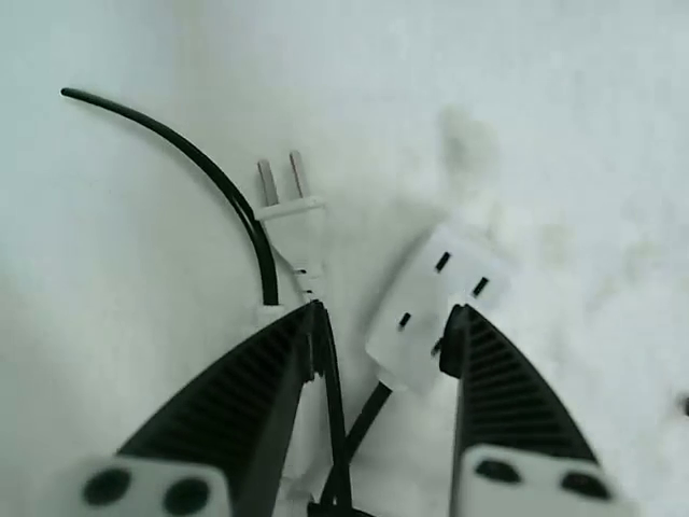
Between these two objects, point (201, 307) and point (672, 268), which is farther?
point (201, 307)

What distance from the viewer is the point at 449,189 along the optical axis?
0.162 m

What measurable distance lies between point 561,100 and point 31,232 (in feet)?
0.783

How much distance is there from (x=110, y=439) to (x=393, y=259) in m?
0.172

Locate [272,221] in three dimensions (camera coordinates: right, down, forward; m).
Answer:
(-0.024, -0.012, 0.180)

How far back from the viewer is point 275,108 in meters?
0.181

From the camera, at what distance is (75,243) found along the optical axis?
9.06 inches

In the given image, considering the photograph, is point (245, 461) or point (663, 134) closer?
point (245, 461)

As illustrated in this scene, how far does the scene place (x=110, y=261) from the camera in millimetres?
223

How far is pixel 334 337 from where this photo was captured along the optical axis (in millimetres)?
185

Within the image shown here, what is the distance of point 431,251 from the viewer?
0.527 feet

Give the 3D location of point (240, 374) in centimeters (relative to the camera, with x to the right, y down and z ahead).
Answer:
(-2.1, 2.6, 10.3)

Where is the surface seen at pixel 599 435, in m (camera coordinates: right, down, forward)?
(0.082, 0.058, 0.155)

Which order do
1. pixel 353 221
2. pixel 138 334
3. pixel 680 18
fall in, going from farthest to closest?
1. pixel 138 334
2. pixel 353 221
3. pixel 680 18

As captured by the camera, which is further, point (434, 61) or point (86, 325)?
point (86, 325)

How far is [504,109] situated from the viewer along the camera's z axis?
0.502 ft

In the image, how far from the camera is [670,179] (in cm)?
13.9

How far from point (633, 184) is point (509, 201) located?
0.034 meters

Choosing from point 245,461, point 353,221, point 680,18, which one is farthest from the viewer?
point 353,221

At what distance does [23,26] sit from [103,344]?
0.152 m

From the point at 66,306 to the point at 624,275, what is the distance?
0.778ft

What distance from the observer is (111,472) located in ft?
0.248
